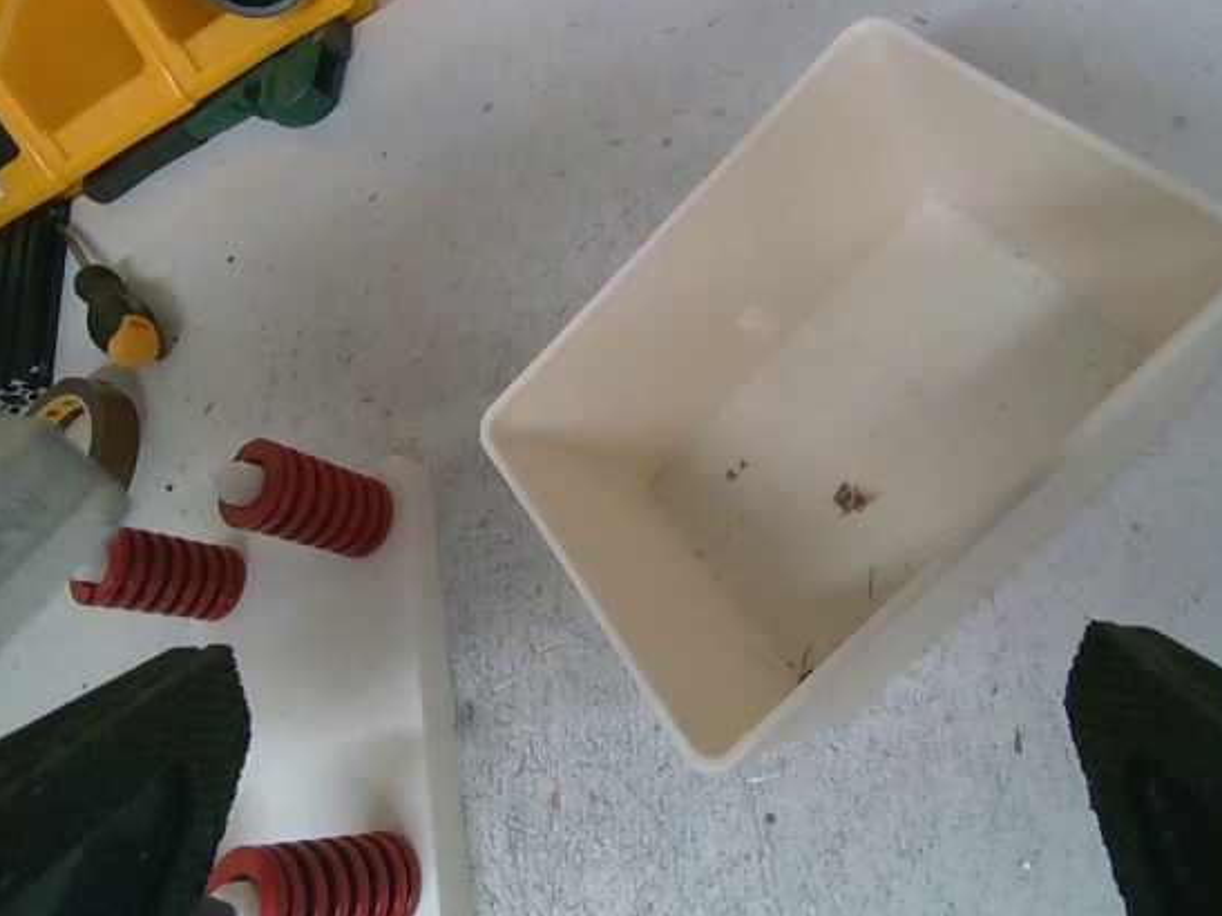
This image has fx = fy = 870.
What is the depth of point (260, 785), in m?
0.30
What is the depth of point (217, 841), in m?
0.09
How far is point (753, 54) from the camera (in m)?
0.32
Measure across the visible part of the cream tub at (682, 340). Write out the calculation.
Physical size: about 14.4 cm
Opposite edges: (614, 645), (1093, 135)
Size in the image = sqrt((1093 - 614)^2 + (645 - 135)^2) = 700 px
